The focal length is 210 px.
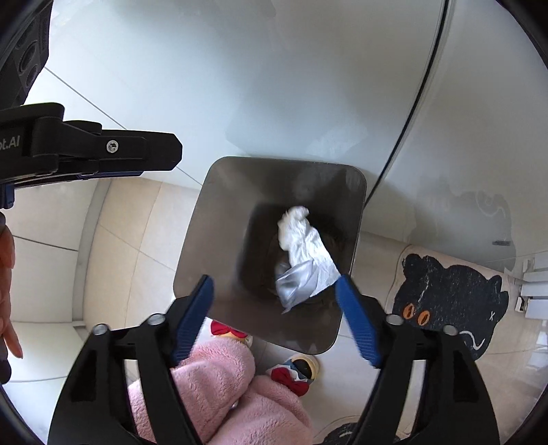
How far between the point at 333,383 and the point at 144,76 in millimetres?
750

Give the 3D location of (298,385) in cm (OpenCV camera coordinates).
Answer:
(6.5, 42.1, 43.1)

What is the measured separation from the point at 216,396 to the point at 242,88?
1.375 feet

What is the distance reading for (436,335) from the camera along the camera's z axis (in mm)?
63

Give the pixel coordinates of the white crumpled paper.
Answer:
(305, 246)

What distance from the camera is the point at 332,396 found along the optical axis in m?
0.46

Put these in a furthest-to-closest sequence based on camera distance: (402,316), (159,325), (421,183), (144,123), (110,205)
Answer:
(110,205), (402,316), (144,123), (421,183), (159,325)

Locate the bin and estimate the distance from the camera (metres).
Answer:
[219,219], 0.248 metres

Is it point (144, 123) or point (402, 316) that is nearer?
point (144, 123)

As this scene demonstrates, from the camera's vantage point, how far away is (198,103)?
6.75 inches

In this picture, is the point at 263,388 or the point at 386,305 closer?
the point at 263,388

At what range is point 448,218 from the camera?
23.0 cm

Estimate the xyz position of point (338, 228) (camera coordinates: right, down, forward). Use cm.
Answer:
(6.5, 0.3, 20.2)

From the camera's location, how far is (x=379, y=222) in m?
0.37

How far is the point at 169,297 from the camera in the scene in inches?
25.78

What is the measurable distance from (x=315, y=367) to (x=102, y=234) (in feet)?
3.62

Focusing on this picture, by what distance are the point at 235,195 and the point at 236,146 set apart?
0.206 feet

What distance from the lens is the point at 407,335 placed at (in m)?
0.06

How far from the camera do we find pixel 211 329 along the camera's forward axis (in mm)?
516
